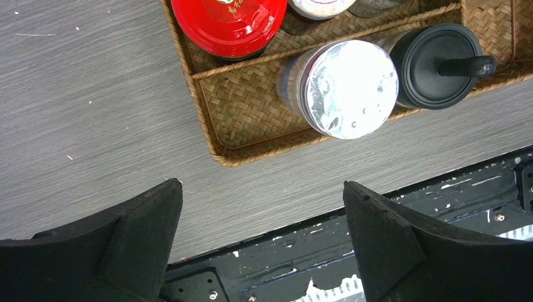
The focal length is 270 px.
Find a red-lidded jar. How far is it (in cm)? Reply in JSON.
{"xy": [228, 22], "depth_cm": 15.3}
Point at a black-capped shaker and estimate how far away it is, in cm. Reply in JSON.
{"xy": [440, 66], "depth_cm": 19.1}
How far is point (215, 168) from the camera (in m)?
0.32
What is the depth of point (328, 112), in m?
0.16
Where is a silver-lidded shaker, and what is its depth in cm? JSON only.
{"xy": [351, 87], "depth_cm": 15.3}
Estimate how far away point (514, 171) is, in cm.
34.8
